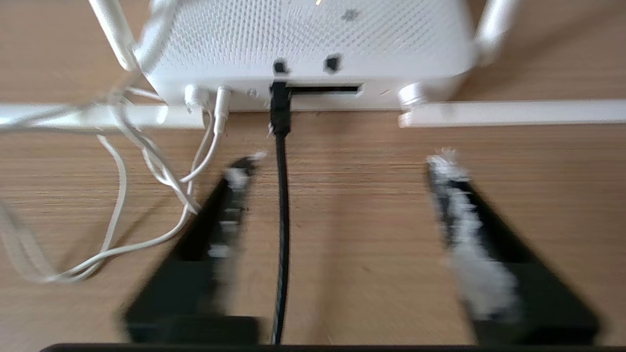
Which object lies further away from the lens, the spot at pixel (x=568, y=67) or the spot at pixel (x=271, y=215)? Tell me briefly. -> The spot at pixel (x=568, y=67) is deeper.
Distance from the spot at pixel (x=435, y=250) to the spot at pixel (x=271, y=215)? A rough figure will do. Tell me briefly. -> ~10 cm
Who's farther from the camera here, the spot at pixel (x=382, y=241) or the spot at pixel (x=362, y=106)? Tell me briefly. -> That's the spot at pixel (x=362, y=106).
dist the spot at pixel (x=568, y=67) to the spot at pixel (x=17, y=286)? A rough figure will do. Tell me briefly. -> My estimate is 38 cm.
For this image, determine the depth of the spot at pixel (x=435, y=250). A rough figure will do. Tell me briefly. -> It's about 18 cm away.
